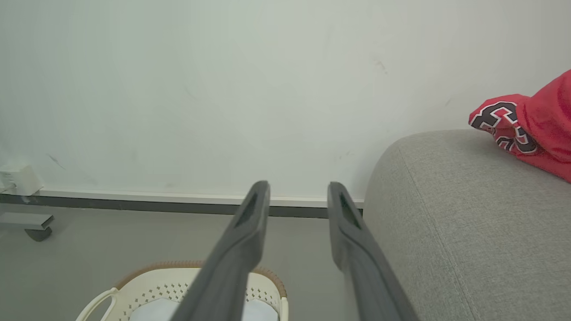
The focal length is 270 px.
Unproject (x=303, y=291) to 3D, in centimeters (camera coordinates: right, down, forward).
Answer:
(4.0, 29.5, 58.2)

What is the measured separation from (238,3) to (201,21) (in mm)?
87

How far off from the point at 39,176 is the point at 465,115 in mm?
1228

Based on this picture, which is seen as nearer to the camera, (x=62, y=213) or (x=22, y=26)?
(x=22, y=26)

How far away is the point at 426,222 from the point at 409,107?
36.1cm

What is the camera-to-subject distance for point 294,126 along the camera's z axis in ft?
2.12

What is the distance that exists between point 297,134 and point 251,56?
0.663 ft

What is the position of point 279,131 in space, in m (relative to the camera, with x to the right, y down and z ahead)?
(-0.015, -0.071, 0.661)

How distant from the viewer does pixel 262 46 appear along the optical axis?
569mm

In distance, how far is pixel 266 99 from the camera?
62.6 cm

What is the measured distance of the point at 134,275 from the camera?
46.7 cm

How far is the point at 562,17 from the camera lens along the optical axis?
45.0 centimetres

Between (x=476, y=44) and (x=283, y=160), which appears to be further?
(x=283, y=160)

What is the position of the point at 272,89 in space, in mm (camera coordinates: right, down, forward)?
(-30, -160, 612)

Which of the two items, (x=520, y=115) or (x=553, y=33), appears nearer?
(x=520, y=115)

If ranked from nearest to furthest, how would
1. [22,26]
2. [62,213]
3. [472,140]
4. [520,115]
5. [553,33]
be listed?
[520,115], [472,140], [553,33], [22,26], [62,213]

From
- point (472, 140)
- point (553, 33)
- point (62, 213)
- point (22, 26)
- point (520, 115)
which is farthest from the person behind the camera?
point (62, 213)

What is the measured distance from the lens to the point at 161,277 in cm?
49.0

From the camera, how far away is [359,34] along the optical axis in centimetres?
52.9

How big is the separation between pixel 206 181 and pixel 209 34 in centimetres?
38.8

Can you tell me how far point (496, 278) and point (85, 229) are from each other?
988mm

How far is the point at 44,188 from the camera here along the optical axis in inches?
34.21

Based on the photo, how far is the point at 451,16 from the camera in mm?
487
